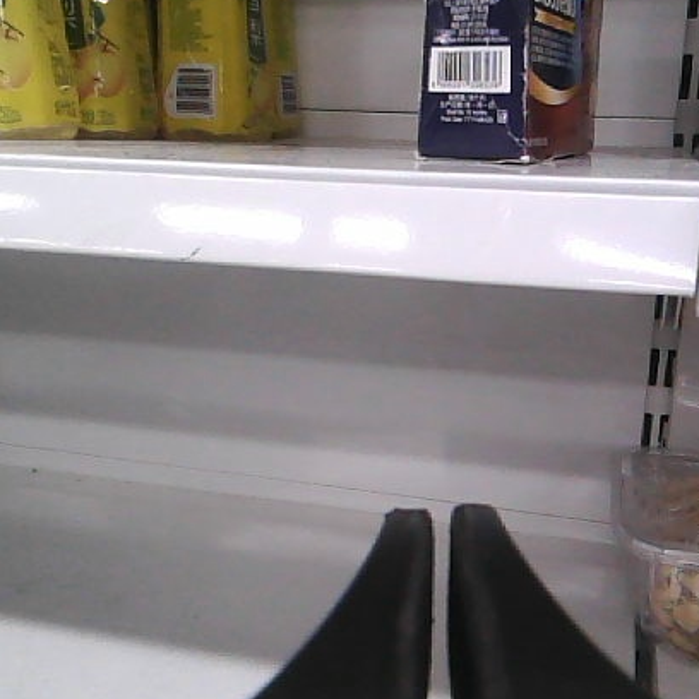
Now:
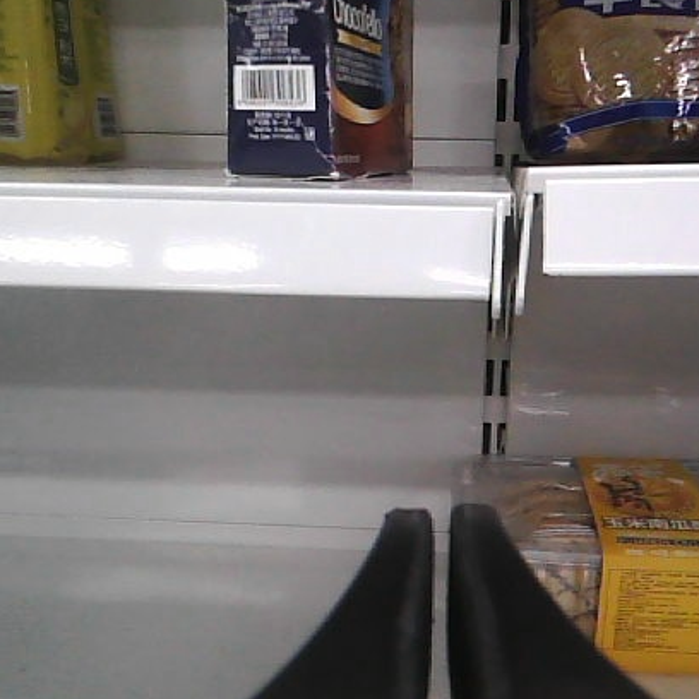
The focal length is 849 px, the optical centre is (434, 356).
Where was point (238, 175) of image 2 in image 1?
[428, 158]
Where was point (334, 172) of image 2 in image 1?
[525, 155]
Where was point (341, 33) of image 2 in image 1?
[539, 12]
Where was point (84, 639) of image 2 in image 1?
[248, 595]
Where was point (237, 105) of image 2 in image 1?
[431, 87]
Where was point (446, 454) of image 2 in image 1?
[602, 443]
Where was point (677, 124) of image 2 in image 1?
out of view
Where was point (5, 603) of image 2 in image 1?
[178, 554]
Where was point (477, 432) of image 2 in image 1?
[637, 423]
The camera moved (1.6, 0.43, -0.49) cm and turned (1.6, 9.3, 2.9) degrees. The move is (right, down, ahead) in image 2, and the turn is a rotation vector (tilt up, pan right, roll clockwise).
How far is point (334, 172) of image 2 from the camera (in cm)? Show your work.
Match in image 1: (525, 155)
Lens distortion: small
Corrected for the turn = (525, 155) rotated by (-1.6, -9.3, -2.9) degrees = (377, 180)
Shift in x = 377 - 334 = 43 px
Pixels from centre = 377 - 434 = -57 px
Depth = (focal length * move right - pixels from centre * move ahead) / shift = (849 * 1.6 - (-57) * (-0.49)) / 43 = (1358.4 - 27.93) / 43 = 1330.47 / 43 = 30.9 cm
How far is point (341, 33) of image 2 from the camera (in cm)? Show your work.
Match in image 1: (539, 12)
Lens distortion: small
Corrected for the turn = (539, 12) rotated by (-1.6, -9.3, -2.9) degrees = (384, 40)
Shift in x = 384 - 341 = 43 px
Pixels from centre = 384 - 434 = -50 px
Depth = (focal length * move right - pixels from centre * move ahead) / shift = (849 * 1.6 - (-50) * (-0.49)) / 43 = (1358.4 - 24.5) / 43 = 1333.9 / 43 = 31.0 cm
